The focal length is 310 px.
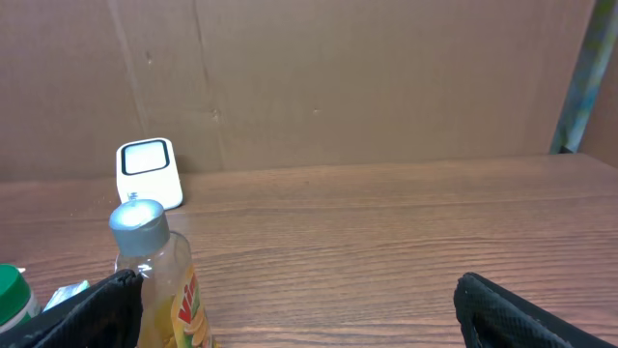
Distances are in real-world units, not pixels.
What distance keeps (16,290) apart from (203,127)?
39.6 centimetres

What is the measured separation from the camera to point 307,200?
1.695 feet

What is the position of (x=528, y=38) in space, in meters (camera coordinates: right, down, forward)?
(0.383, -0.231, 0.534)

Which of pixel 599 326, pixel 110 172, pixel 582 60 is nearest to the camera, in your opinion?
pixel 599 326

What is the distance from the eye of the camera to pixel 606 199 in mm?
470

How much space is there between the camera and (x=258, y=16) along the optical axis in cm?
52.0

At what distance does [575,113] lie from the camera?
59.1cm

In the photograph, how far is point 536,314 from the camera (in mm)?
66

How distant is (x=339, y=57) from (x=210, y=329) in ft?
1.497

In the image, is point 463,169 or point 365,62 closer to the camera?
point 365,62

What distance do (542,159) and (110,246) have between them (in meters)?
0.772

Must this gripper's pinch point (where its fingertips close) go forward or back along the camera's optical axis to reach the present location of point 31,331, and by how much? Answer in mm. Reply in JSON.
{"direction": "back", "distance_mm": 35}

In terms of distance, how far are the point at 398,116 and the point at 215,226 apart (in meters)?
0.384

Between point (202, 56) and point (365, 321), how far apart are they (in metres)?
0.489

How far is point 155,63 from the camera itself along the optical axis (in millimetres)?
554

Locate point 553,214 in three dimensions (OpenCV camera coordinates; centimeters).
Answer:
(35.3, 5.9, 44.2)

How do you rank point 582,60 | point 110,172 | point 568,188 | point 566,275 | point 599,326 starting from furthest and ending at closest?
point 110,172
point 582,60
point 568,188
point 566,275
point 599,326

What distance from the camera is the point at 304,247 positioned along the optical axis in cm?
40.3

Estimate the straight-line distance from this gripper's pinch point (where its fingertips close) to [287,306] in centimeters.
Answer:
24.7

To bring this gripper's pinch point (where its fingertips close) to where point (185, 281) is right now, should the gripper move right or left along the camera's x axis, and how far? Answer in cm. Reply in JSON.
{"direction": "left", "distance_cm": 8.1}

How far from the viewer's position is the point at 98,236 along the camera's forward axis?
1.484ft

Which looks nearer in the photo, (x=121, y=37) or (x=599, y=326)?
(x=599, y=326)

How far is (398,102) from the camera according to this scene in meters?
0.582

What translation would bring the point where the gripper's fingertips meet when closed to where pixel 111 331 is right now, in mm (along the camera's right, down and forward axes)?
(-51, 7, -13)

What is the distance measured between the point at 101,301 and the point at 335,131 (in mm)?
552

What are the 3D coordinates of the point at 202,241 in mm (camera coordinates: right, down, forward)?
(-142, 94, 429)
